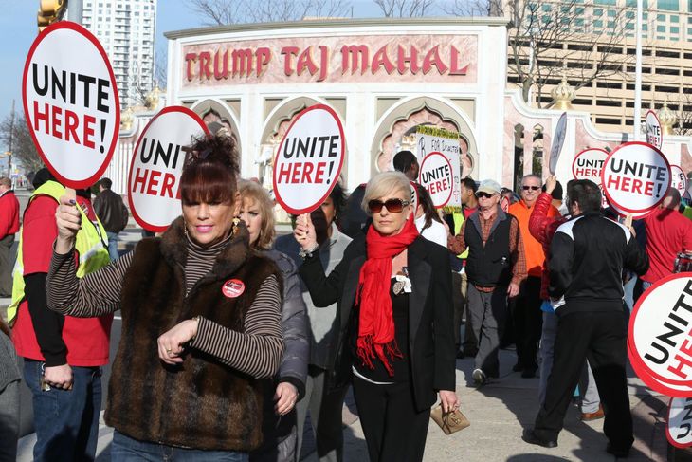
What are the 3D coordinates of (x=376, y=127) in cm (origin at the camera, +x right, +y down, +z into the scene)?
(95, -320, 3027)

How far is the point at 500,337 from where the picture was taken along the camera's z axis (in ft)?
31.5

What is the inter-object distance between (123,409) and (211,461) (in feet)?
1.18

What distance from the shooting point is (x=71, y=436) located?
4559mm

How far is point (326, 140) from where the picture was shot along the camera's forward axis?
240 inches

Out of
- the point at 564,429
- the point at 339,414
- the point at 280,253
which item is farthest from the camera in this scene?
the point at 564,429

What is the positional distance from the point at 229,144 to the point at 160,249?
536mm

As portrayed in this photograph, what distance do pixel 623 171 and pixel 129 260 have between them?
6263 mm

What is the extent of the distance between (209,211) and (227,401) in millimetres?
696

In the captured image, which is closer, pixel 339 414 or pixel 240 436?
pixel 240 436

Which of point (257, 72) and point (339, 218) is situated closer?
point (339, 218)

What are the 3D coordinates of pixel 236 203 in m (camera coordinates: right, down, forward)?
(-0.42, -0.10, 3.71)

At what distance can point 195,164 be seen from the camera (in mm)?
3662

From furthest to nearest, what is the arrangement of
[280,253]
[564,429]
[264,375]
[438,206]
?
1. [438,206]
2. [564,429]
3. [280,253]
4. [264,375]

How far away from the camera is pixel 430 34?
98.8 feet

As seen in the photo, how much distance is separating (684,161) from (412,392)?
1184 inches

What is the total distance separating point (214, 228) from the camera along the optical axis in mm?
3582

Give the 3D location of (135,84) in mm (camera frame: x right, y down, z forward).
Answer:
(-13706, -9487, 63500)

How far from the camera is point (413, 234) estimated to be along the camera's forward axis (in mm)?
5020

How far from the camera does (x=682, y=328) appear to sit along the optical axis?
4.54 meters

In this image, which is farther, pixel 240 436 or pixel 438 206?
pixel 438 206

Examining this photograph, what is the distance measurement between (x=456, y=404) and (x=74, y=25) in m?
2.55

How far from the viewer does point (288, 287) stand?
12.8 feet
